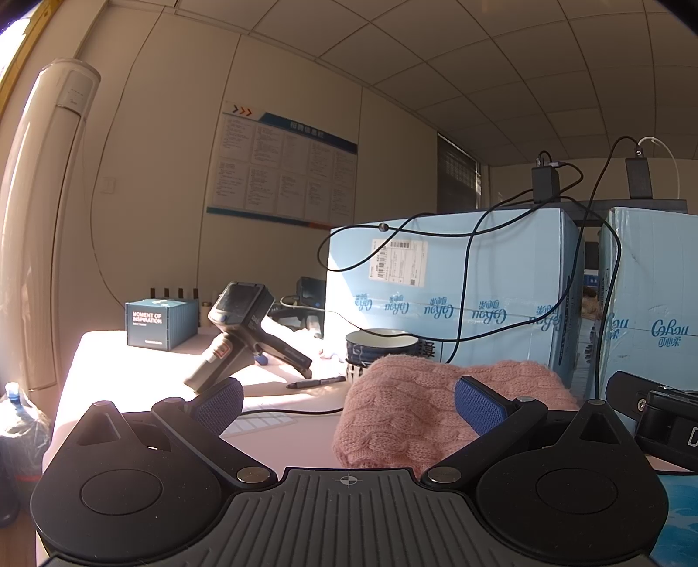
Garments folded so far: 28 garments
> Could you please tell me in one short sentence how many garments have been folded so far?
So far, 28 garments have been folded.
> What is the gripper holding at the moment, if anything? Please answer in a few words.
Nothing at the moment.
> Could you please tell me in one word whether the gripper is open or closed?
Open
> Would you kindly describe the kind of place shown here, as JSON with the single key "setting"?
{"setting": "indoor room"}
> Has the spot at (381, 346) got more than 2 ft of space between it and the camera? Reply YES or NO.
NO
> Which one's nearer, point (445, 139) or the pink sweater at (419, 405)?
I'd say the pink sweater at (419, 405).
